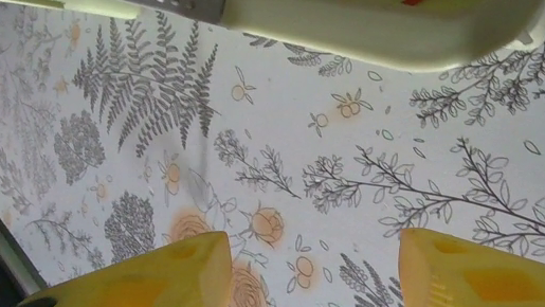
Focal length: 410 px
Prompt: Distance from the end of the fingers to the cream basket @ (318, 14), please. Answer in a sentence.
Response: The Euclidean distance from the gripper fingertips to the cream basket @ (318, 14) is 5.3 cm.

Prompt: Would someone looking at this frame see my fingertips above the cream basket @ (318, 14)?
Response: No.

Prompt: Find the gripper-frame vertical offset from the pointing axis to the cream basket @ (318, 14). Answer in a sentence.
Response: The TCP, moving up or down in the gripper's frame to center on the cream basket @ (318, 14), needs to go 5.2 cm up.

